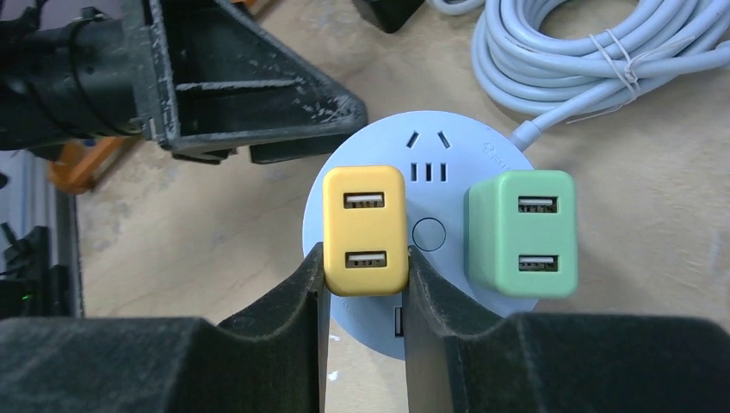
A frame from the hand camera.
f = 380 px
[request] For my lab report, what is the width of the green USB plug (m)? Digits only.
[reply] 0.037
